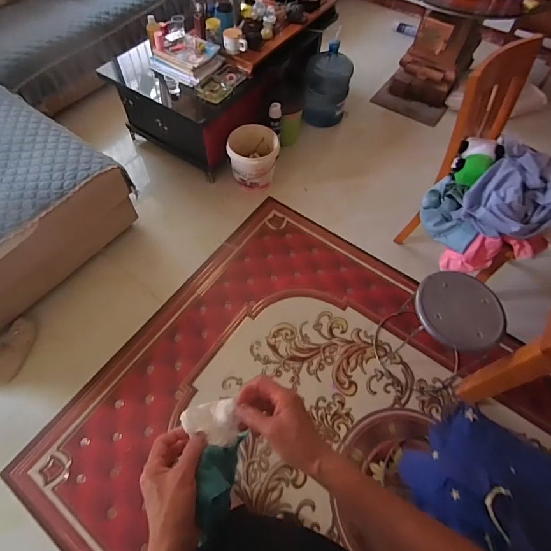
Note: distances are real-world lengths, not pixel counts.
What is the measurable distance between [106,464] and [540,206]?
1.701m

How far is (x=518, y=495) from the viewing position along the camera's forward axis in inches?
34.39

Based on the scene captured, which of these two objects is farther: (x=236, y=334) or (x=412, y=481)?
(x=236, y=334)

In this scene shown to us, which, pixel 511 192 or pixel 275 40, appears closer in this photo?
pixel 511 192

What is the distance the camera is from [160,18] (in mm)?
2139

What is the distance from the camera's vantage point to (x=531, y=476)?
2.932 ft

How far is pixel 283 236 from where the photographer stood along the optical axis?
5.813 feet

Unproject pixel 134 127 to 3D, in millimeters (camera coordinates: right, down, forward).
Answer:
(-816, -854, 1967)

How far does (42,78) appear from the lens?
191.2 cm

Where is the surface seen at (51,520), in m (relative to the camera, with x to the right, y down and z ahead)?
(-0.733, 0.790, 1.224)

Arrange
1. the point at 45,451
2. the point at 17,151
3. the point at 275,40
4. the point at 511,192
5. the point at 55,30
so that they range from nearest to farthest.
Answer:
the point at 511,192 → the point at 45,451 → the point at 17,151 → the point at 275,40 → the point at 55,30

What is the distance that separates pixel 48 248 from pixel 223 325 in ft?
2.538

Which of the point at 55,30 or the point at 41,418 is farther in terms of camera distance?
the point at 55,30

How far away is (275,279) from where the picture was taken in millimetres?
1668

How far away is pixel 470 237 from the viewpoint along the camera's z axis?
1281 mm

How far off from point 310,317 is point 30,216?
1.169 metres

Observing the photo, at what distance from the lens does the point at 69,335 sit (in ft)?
5.222

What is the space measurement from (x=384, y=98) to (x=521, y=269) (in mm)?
1324

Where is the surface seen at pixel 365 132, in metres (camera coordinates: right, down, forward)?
(0.563, -0.896, 2.172)

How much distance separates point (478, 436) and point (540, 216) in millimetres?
735

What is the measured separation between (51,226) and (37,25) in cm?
152.9

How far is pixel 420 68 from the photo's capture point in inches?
84.66

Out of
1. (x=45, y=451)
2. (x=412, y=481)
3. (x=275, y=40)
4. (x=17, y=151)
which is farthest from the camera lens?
(x=275, y=40)
